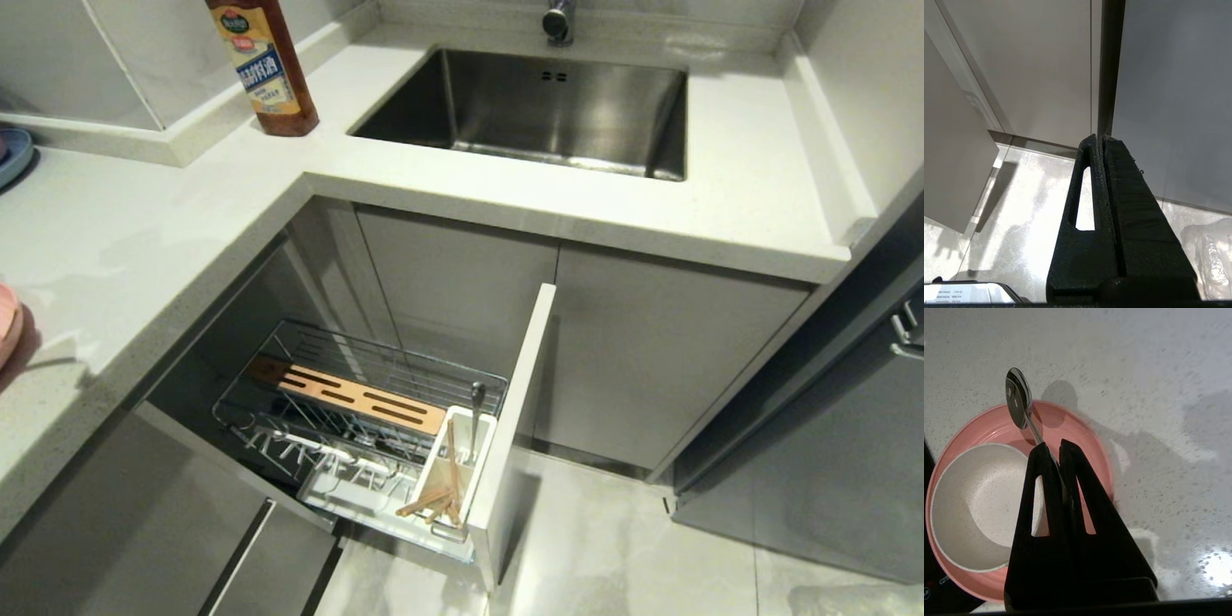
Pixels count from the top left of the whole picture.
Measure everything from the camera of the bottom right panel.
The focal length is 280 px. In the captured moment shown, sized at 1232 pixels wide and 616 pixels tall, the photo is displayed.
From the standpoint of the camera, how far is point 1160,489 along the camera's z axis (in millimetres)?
253

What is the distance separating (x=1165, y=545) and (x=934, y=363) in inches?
15.10

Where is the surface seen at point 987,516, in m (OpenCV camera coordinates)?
(-0.095, 0.056, 0.280)

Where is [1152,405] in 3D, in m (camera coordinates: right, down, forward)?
(0.067, -0.053, 0.273)

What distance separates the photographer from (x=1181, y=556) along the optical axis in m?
0.237

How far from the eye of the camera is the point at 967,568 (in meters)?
0.226

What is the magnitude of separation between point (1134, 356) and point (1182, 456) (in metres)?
0.111

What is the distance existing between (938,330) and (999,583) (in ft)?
1.223

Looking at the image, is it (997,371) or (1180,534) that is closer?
(1180,534)

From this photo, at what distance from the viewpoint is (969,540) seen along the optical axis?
0.855 ft

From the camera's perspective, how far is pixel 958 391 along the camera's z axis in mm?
357

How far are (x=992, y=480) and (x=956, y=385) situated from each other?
6.40 inches

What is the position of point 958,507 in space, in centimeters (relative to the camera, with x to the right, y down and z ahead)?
(-12.2, 4.6, 27.0)

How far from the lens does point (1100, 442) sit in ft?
0.901

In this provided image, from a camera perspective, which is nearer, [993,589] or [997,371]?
[993,589]

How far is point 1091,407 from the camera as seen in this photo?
0.288 meters

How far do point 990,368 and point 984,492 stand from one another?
165 mm

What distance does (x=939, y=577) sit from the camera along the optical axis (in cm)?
28.3

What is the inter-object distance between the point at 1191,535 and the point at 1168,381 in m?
0.138

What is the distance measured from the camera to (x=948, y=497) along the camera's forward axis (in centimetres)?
26.1
